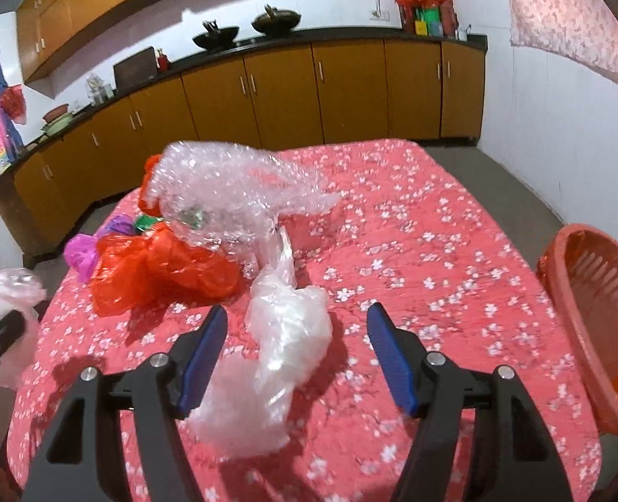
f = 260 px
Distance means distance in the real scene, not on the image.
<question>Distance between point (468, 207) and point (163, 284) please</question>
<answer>31.1 cm or so.</answer>
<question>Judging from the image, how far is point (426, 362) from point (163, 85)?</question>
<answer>I get 169.1 cm.</answer>
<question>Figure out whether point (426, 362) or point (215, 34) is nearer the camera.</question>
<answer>Point (426, 362) is closest.</answer>
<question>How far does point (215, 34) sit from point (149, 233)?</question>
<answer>Just about 160.4 cm.</answer>
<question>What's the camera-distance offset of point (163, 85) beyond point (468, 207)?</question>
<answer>Point (163, 85) sits 86.9 cm further back.</answer>
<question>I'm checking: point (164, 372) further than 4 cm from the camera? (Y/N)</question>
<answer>Y.</answer>
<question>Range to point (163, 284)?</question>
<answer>Point (163, 284) sits about 19.5 cm away.</answer>
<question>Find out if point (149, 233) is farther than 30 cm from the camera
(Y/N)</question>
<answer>N.</answer>
